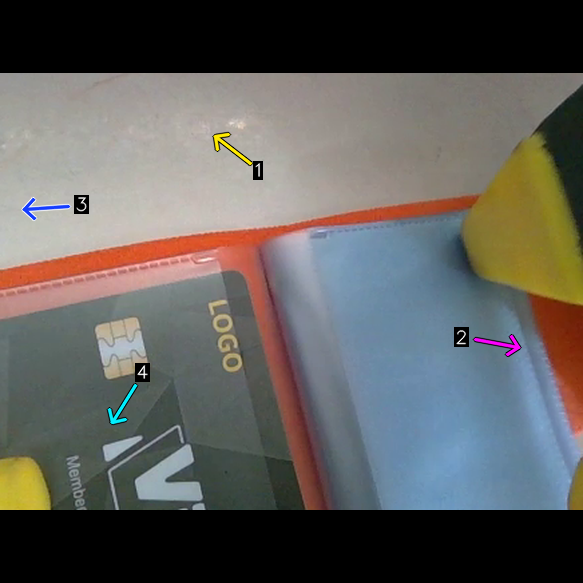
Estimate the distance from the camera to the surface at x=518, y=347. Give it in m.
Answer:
0.132
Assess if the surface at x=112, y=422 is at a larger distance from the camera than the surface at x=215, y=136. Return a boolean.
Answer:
False
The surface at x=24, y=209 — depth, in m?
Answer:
0.112
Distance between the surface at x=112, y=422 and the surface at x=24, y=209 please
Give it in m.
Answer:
0.049
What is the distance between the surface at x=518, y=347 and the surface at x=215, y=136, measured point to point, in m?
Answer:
0.093
